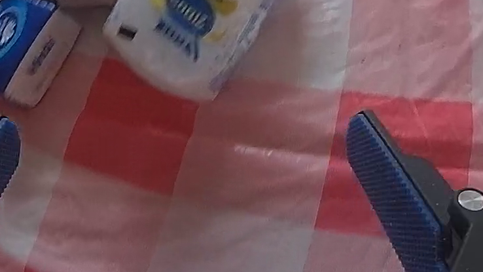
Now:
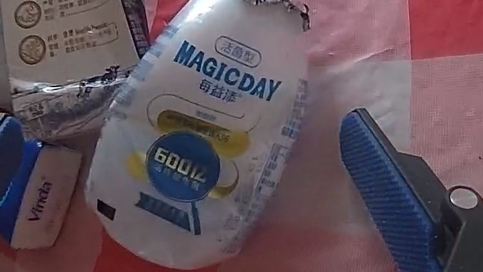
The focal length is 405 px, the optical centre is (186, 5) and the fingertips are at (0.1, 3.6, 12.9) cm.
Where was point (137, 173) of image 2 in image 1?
[158, 6]
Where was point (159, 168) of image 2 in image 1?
[173, 7]
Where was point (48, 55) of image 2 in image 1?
out of view
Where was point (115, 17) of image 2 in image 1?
out of view
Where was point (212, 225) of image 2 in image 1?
[206, 58]
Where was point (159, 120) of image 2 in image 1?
out of view
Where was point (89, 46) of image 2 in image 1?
out of view
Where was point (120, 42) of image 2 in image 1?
out of view
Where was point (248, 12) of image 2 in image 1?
out of view
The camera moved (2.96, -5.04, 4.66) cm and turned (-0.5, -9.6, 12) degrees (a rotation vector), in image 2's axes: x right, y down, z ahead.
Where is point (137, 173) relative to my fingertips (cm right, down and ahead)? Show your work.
Match in image 1: (158, 6)
Lens distortion: noticeable, but triangulation still works here
Without the rotation = (158, 6) rotated by (0.5, 9.6, -12) degrees = (226, 1)
Parallax in y = 1 - 173 = -172 px
Pixels from centre = 1 - 5 = -4 px
Depth = (focal length * move down - pixels from centre * move ahead) / parallax = (405 * (-5.04) - (-4) * 4.66) / (-172) = (-2041.2 - (-18.64)) / (-172) = -2022.56 / (-172) = 11.8 cm
Right of the camera ≈ -1.5 cm
Down from the camera ≈ 5.2 cm
From the fingertips = (right, down, depth) - fingertips = (-1.5, 5.2, 11.8) - (0.1, 3.6, 12.9) = (-1.6, 1.6, -1.1) cm
If I closed now, would that point be between the fingertips? maybe
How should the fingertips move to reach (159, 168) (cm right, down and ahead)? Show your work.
Match in image 1: (173, 7)
Lens distortion: noticeable, but triangulation still works here
Without the rotation = (173, 7) rotated by (0.5, 9.6, -12) degrees = (241, -1)
Parallax in y = -1 - 168 = -169 px
Pixels from centre = -1 - 5 = -6 px
Depth = (focal length * move down - pixels from centre * move ahead) / parallax = (405 * (-5.04) - (-6) * 4.66) / (-169) = (-2041.2 - (-27.96)) / (-169) = -2013.24 / (-169) = 11.9 cm
Right of the camera ≈ -0.9 cm
Down from the camera ≈ 5.1 cm
From the fingertips = (right, down, depth) - fingertips = (-0.9, 5.1, 11.9) - (0.1, 3.6, 12.9) = (-1.0, 1.5, -1.0) cm
If I closed now, would that point be between the fingertips? maybe
